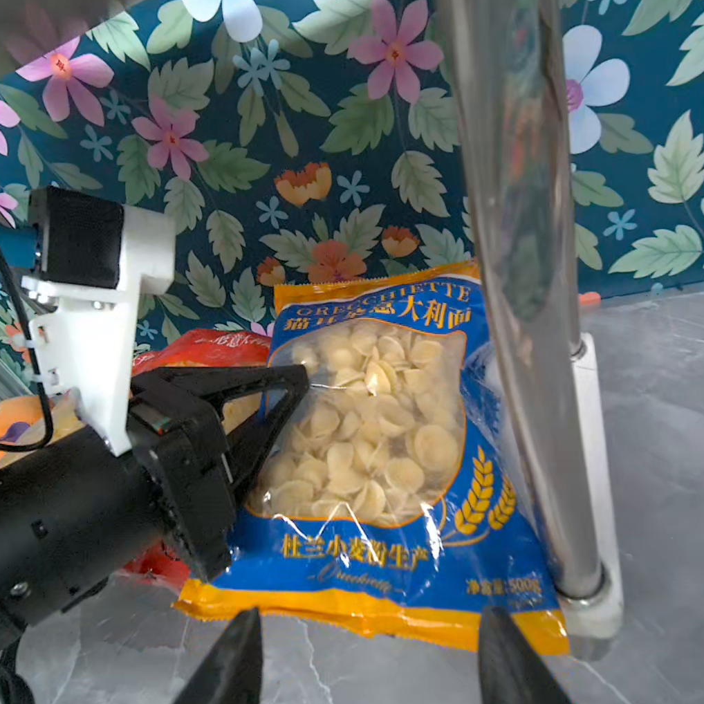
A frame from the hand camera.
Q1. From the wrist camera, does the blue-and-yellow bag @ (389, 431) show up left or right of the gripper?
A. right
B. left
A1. A

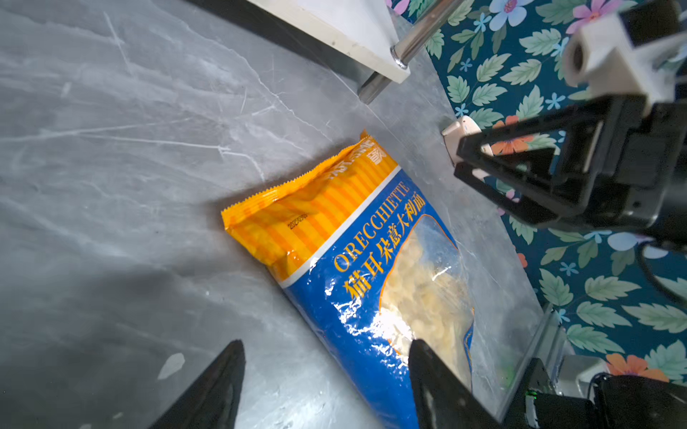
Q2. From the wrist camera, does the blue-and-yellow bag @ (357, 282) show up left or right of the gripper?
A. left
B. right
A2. B

